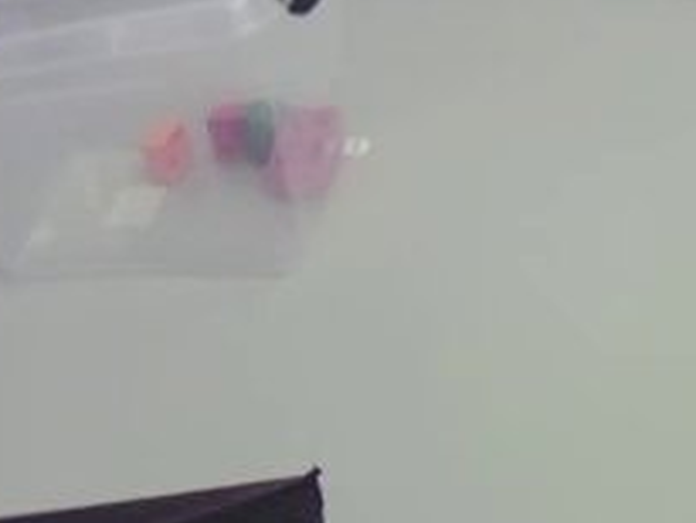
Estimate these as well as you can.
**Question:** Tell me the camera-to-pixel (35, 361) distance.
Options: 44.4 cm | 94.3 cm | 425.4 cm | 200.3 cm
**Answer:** 44.4 cm

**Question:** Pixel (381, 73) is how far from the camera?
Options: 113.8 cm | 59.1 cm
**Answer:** 59.1 cm

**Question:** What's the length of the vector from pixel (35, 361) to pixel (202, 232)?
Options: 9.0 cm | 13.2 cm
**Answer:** 13.2 cm

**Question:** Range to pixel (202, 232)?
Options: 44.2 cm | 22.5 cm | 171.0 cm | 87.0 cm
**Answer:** 44.2 cm

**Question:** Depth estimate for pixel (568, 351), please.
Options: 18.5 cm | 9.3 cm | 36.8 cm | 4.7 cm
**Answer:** 36.8 cm

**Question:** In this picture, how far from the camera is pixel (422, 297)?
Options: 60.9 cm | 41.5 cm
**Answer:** 41.5 cm

